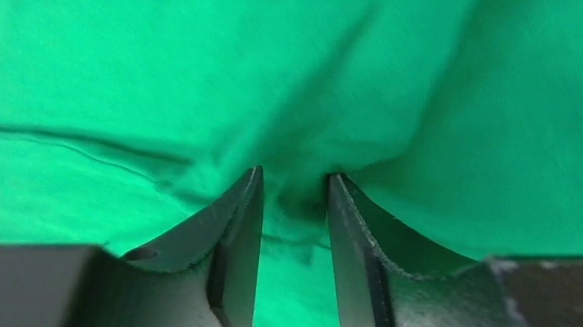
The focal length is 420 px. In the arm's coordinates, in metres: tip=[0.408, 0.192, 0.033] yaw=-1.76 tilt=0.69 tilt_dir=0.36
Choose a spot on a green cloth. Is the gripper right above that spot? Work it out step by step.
Green cloth: pixel (407, 29)
Spot straight below the gripper: (309, 164)
Offset right in the picture ≈ 0.035 m
Offset up in the picture ≈ 0.052 m
Picture right, in the arm's axes = (cos(yaw), sin(yaw)) = (cos(-1.76), sin(-1.76)) = (-0.188, -0.982)
Picture up, in the arm's axes = (-sin(yaw), cos(yaw)) = (0.982, -0.188)
Move = offset right · picture right + offset up · picture up = 0.035 · (-0.188, -0.982) + 0.052 · (0.982, -0.188) = (0.044, -0.044) m
New position = tip + move = (0.408, 0.192) + (0.044, -0.044) = (0.452, 0.148) m
Length of the move = √(0.044² + (-0.044)²) = 0.062 m
Lined up (within 0.02 m)? 0.062 ≥ 0.02, so no
